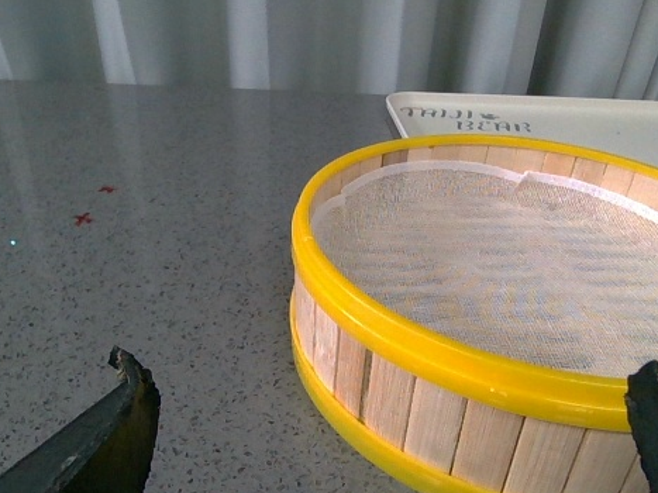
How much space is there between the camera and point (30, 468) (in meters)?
0.072

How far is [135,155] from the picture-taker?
48.4cm

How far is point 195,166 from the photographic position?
0.466 meters

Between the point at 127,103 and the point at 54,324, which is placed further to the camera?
the point at 127,103

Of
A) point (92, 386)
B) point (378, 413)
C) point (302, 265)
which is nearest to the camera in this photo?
point (378, 413)

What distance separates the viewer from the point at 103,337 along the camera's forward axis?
0.273m

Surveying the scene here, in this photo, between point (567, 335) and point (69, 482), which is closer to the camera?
point (69, 482)

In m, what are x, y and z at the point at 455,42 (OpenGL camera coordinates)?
(0.154, 0.247, -0.690)

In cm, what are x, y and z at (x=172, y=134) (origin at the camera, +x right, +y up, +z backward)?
(-14.7, 10.5, -53.6)

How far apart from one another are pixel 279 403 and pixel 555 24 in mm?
622

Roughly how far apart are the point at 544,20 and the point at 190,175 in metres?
0.475

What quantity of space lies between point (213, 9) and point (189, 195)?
33.6 centimetres

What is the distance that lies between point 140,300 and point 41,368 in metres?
0.062

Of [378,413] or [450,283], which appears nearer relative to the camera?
[378,413]

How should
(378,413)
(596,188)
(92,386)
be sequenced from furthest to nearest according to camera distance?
(596,188) > (92,386) > (378,413)

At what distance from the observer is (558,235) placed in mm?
316

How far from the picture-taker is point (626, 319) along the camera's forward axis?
251mm

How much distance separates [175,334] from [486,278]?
156 millimetres

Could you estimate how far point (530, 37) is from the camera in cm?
66.4

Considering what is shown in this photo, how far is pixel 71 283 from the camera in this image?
312 millimetres

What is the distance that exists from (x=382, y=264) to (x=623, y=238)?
144 millimetres

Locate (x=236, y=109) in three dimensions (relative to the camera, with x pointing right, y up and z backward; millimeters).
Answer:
(-100, 148, -616)

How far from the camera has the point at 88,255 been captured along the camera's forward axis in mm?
338
